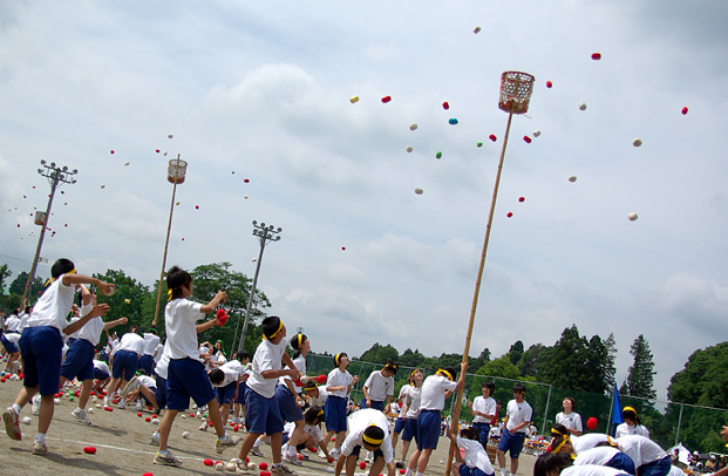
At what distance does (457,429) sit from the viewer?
33.7ft

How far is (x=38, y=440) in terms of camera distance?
575 centimetres

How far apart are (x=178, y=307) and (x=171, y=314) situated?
0.58 ft

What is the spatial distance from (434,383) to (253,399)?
335 centimetres

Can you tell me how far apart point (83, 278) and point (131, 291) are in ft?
191

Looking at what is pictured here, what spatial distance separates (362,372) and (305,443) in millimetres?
19881

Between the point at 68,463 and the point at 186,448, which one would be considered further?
the point at 186,448

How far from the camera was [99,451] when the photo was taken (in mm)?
6824

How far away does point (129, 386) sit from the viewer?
14.0 meters

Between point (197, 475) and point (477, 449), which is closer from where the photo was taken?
point (197, 475)

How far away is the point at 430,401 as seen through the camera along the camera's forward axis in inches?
403

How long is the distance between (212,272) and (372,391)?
55.0 metres

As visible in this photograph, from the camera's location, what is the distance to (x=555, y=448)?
7.11 meters

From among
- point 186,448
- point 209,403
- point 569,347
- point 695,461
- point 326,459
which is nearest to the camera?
point 209,403

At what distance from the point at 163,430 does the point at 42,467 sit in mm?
1664

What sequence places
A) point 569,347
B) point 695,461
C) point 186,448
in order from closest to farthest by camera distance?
point 186,448 < point 695,461 < point 569,347

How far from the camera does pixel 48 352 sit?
19.3 ft

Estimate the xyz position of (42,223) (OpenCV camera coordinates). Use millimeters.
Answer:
(-21643, -981, 41336)

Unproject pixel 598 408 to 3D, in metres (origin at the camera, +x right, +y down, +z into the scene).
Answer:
(8.66, 6.35, 23.86)

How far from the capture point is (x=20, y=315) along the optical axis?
18.8m

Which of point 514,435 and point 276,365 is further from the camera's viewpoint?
point 514,435

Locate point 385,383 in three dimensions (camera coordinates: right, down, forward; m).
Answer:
(0.42, 3.00, 12.94)

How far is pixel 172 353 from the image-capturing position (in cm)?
704
